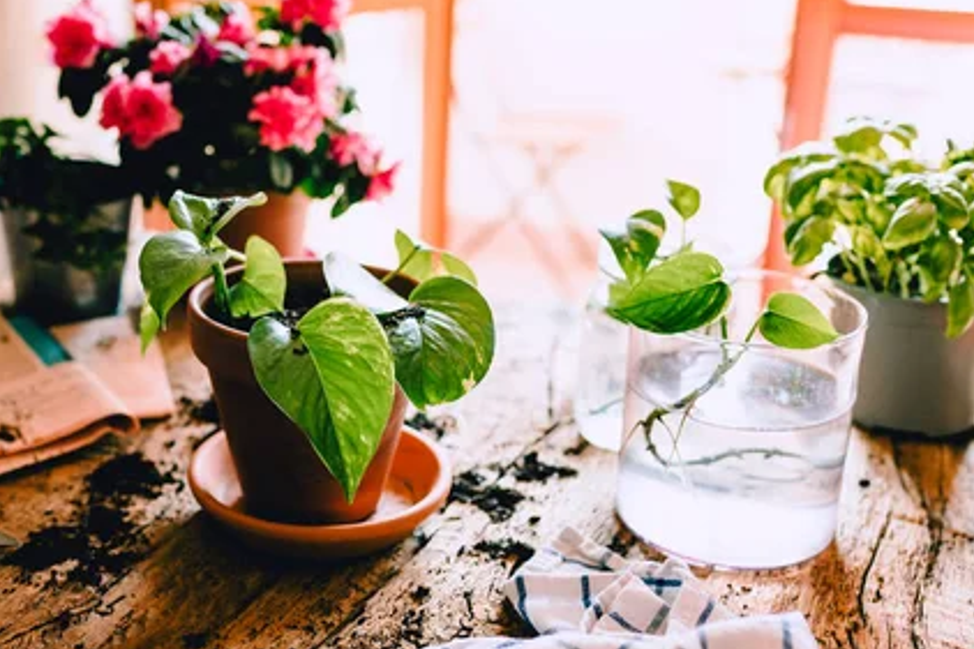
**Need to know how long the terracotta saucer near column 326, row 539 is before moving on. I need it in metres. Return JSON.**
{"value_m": 0.170}

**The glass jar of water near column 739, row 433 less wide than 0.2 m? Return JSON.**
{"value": true}

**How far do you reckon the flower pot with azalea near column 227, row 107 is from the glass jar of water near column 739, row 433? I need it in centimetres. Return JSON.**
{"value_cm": 54.2}

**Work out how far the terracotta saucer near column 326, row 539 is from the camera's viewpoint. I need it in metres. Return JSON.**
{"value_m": 1.150}

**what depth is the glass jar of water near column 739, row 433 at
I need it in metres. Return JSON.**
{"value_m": 1.154}

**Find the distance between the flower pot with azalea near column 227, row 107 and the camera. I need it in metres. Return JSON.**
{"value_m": 1.478}

